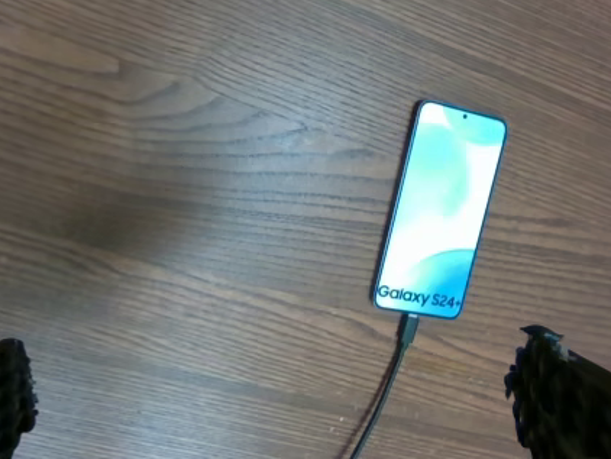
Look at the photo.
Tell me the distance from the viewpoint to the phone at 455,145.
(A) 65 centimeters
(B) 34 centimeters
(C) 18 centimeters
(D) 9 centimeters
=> B
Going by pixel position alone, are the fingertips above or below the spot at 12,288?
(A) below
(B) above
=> A
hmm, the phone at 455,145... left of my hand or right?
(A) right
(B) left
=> A
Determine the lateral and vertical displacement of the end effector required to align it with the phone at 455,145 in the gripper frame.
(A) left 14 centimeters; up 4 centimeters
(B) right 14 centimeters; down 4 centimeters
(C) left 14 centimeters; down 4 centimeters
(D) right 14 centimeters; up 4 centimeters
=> B
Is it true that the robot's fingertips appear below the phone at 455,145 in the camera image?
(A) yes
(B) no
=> A
